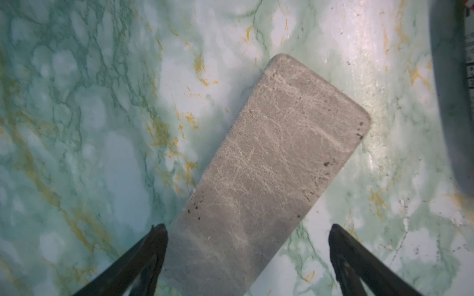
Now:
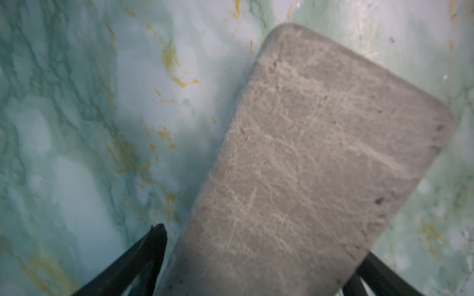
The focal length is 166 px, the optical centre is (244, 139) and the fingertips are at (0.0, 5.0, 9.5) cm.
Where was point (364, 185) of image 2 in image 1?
[318, 153]
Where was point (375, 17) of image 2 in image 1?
[337, 48]
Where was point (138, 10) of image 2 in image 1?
[180, 32]
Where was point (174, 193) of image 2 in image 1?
[193, 162]
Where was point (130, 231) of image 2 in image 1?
[157, 192]
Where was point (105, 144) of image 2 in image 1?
[145, 124]
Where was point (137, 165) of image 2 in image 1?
[167, 140]
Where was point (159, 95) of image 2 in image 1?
[189, 90]
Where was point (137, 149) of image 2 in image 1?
[169, 128]
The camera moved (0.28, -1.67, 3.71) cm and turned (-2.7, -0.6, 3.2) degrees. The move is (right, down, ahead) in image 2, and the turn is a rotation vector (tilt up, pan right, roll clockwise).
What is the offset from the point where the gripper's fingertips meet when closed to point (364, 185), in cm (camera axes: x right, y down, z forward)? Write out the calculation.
Match in image 1: (318, 153)
Lens distortion: small
With the camera's turn undone = (318, 153) rotated by (2.7, 0.6, -3.2) degrees = (320, 141)
Disparity in x = 320 − 364 = -44 px
Pixels from centre = 320 − 244 = 76 px
Depth = (focal length × move right − pixels from centre × move ahead) / disparity = (166 × 0.28 − 76 × 3.71) / (-44) = (46.48 − 281.96) / (-44) = -235.48 / (-44) = 5.4 cm
Right of the camera = (x − centre x) × depth / focal length = (364 − 244) × 5.4 / 166 = 3.9 cm
Down from the camera = (y − centre y) × depth / focal length = (185 − 139) × 5.4 / 166 = 1.5 cm
From the fingertips = (right, down, depth) − fingertips = (3.9, 1.5, 5.4) − (0.0, 5.0, 9.5) = (3.9, -3.5, -4.1) cm
Between the fingers? no
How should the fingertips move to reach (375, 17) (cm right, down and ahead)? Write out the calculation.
Match in image 1: (337, 48)
Lens distortion: small
With the camera's turn undone = (337, 48) rotated by (2.7, 0.6, -3.2) degrees = (336, 32)
Disparity in x = 336 − 375 = -39 px
Pixels from centre = 336 − 244 = 92 px
Depth = (focal length × move right − pixels from centre × move ahead) / disparity = (166 × 0.28 − 92 × 3.71) / (-39) = (46.48 − 341.32) / (-39) = -294.84 / (-39) = 7.6 cm
Right of the camera ≈ 5.9 cm
Down from the camera ≈ -5.2 cm
From the fingertips = (right, down, depth) − fingertips = (5.9, -5.2, 7.6) − (0.0, 5.0, 9.5) = (5.9, -10.2, -1.9) cm
Between the fingers? no
